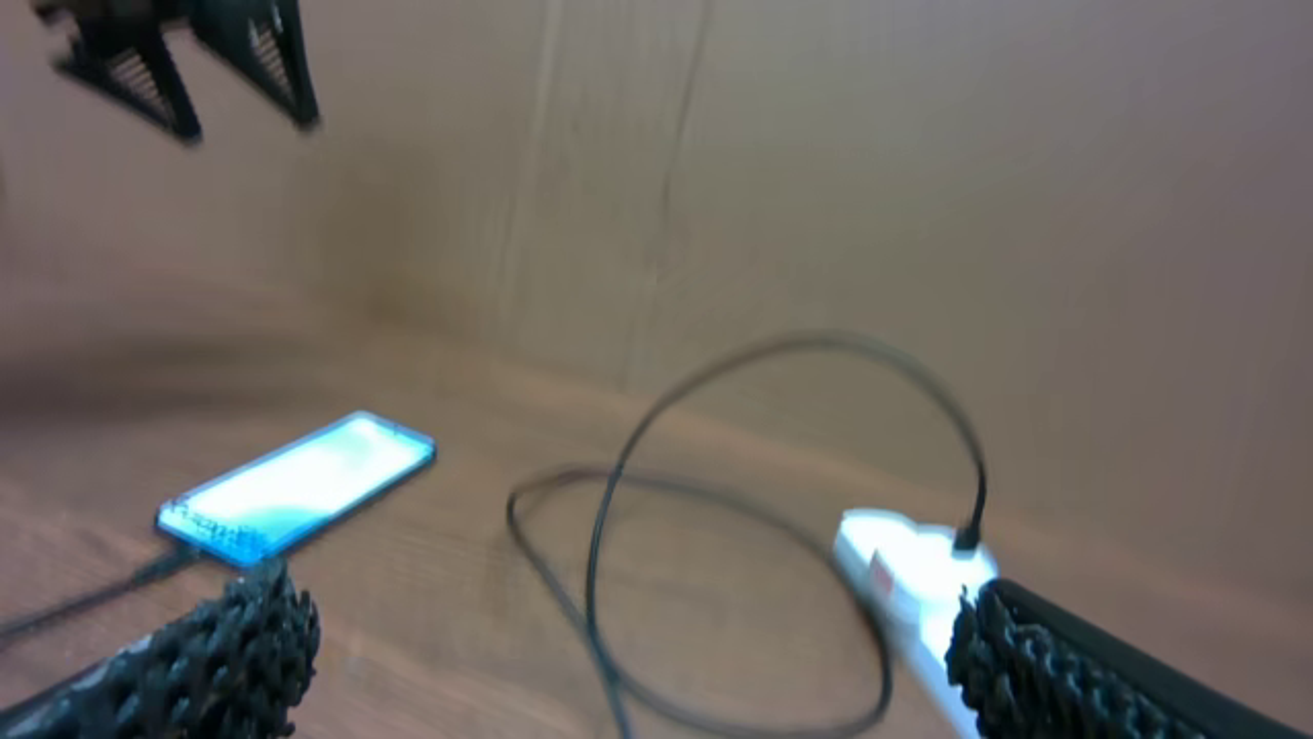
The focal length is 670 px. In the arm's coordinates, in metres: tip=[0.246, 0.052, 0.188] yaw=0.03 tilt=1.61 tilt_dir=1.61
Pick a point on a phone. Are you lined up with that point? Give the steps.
Phone: at (267, 506)
Spot straight below the gripper: below the picture
Offset right in the picture ≈ -0.190 m
Offset up in the picture ≈ 0.253 m
Picture right, in the arm's axes = (cos(yaw), sin(yaw)) = (cos(0.03), sin(0.03)) = (1.000, 0.030)
Picture up, in the arm's axes = (-sin(yaw), cos(yaw)) = (-0.030, 1.000)
Move = offset right * picture right + offset up * picture up = -0.190 * (1.000, 0.030) + 0.253 * (-0.030, 1.000) = (-0.198, 0.247) m
Goal = tip + move = (0.246, 0.052) + (-0.198, 0.247) = (0.048, 0.299) m
Length of the move = sqrt((-0.198)^2 + 0.247^2) = 0.317 m
Lined up (within 0.02 m)? 0.317 >= 0.02, so no
